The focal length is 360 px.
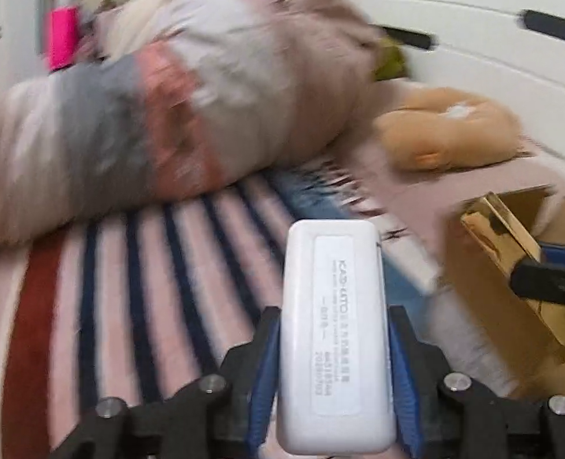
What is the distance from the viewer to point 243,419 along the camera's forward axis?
0.07 m

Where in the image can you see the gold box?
(515, 249)

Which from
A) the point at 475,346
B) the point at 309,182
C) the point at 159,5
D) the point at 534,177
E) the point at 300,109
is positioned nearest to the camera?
the point at 475,346

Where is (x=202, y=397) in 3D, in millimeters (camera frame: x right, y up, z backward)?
(-20, -39, -75)

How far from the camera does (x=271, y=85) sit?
0.53 metres

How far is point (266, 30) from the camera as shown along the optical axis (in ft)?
1.65

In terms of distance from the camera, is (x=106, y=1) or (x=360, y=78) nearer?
(x=360, y=78)

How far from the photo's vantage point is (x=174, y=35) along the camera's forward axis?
53.0 cm

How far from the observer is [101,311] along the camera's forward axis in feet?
1.31

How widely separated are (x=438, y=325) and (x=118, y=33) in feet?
6.64

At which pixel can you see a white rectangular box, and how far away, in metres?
(333, 330), 0.103 metres

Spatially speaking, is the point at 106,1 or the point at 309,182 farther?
the point at 106,1

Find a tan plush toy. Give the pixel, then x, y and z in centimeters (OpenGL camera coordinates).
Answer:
(451, 133), at (27.5, 15.9, -51.9)

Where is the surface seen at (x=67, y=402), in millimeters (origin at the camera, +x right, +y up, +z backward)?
(-230, -176, -286)

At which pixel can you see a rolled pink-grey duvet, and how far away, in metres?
[133, 145], 0.510 metres

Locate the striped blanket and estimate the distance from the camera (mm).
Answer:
(47, 353), 332 mm

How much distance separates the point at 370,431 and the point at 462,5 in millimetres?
1063

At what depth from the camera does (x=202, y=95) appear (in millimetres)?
510

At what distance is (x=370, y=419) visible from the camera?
88 mm

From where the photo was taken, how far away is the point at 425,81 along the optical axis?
948 millimetres

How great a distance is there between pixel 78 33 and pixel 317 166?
232.4 centimetres

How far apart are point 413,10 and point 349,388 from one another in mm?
1189
